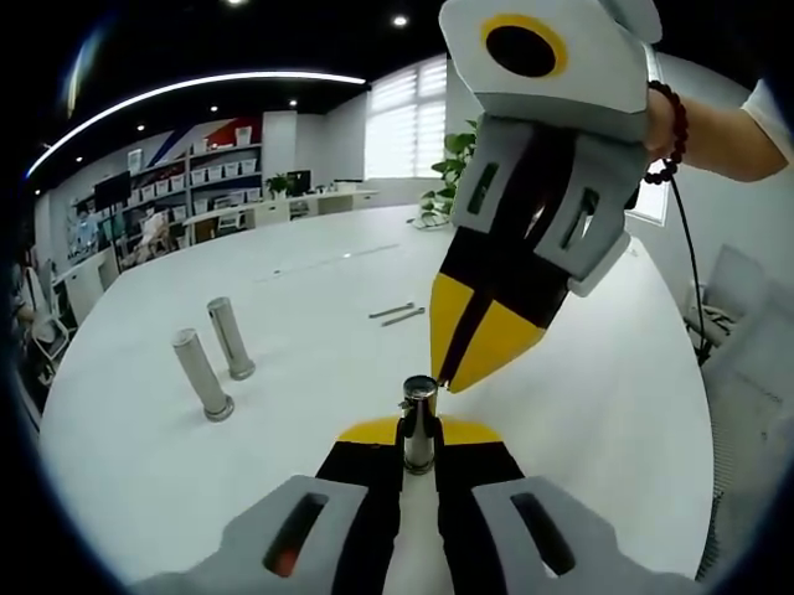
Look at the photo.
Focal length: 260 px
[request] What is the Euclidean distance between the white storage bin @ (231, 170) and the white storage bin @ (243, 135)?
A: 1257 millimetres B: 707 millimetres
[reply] B
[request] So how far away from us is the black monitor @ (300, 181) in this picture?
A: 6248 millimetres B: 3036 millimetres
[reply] B
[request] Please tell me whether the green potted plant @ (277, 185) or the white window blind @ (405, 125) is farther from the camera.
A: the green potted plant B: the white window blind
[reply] B
